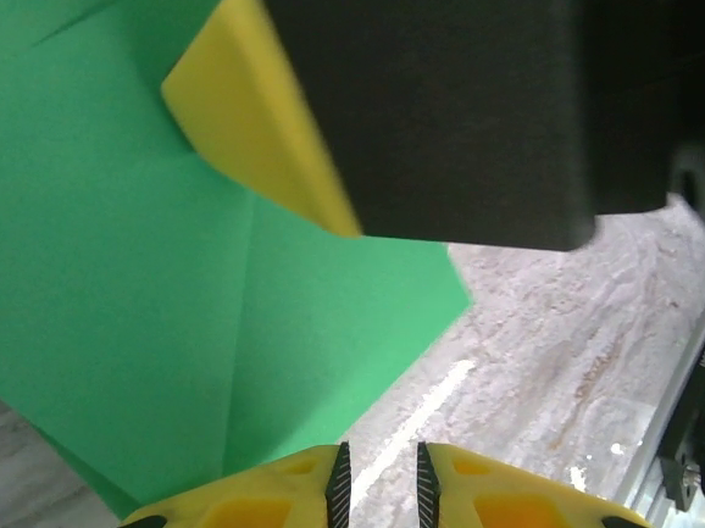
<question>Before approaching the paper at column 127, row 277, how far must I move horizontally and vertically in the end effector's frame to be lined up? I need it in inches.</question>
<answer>1.8 left, then 1.5 up</answer>
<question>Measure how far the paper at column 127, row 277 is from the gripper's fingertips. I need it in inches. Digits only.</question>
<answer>2.3</answer>
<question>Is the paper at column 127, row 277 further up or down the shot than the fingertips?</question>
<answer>up</answer>
